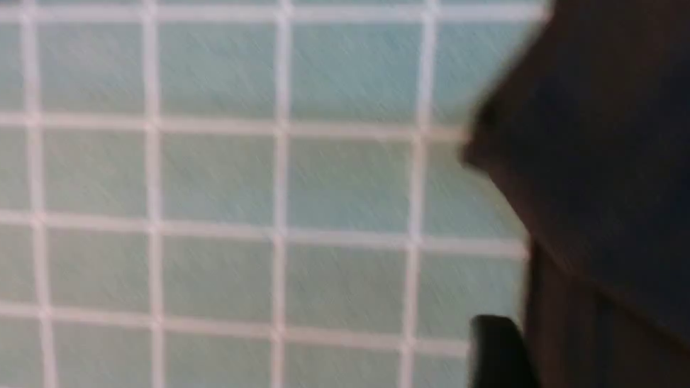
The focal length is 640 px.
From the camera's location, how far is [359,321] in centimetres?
22.0

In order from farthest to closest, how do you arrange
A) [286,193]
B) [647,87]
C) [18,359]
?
[18,359] > [286,193] > [647,87]

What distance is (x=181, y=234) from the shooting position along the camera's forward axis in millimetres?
228

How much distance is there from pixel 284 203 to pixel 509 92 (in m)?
0.082

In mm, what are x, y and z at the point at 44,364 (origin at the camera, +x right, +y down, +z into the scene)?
(-116, 66, 255)

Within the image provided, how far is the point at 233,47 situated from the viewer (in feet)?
0.683

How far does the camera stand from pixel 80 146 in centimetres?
22.9

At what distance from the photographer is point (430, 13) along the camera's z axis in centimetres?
19.1

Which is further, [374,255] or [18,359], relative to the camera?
[18,359]

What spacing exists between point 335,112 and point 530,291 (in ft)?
0.276

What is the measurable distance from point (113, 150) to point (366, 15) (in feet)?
0.326

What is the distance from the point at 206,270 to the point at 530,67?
129mm

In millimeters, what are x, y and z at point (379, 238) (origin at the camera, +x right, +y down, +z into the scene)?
(11, 15, 210)

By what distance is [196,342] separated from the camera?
0.777 feet

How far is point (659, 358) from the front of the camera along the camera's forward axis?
7.69 inches

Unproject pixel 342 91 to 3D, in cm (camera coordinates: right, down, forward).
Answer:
(-0.1, -3.2, 20.3)

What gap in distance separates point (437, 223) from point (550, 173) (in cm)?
3.8

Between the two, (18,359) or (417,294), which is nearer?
(417,294)

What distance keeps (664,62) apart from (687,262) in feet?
0.195

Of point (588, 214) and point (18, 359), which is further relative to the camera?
point (18, 359)

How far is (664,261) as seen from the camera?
0.188 m

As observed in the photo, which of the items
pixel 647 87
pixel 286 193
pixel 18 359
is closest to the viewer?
pixel 647 87

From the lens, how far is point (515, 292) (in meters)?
0.202
